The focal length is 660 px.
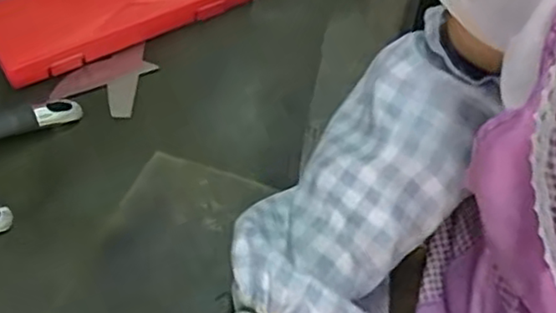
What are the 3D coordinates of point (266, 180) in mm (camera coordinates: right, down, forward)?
(-11, 19, 525)

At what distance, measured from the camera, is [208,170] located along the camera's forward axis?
521 mm

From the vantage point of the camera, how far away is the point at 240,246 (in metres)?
0.409

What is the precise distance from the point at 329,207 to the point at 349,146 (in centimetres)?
4.6

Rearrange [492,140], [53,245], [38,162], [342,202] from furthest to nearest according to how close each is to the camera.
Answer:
[38,162] → [53,245] → [342,202] → [492,140]

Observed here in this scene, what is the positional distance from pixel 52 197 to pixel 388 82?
0.264 m

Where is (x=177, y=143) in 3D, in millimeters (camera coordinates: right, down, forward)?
(-83, -11, 536)

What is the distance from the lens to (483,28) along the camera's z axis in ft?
1.178

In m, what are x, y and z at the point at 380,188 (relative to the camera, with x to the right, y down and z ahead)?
(0.059, 0.019, 0.409)

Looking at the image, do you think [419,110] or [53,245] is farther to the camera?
[53,245]

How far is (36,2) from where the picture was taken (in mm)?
582

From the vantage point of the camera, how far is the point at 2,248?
460 mm

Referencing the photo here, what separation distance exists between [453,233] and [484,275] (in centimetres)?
5.1

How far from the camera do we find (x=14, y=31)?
1.837 feet

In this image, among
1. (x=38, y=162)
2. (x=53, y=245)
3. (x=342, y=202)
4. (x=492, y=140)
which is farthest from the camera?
(x=38, y=162)

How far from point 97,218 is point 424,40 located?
0.857ft

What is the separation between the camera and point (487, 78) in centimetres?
41.6

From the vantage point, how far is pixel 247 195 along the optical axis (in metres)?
0.513

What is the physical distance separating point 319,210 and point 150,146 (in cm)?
18.0

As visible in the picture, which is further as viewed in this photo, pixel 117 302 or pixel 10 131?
pixel 10 131

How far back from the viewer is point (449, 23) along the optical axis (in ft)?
1.421

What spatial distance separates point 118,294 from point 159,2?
0.944 ft
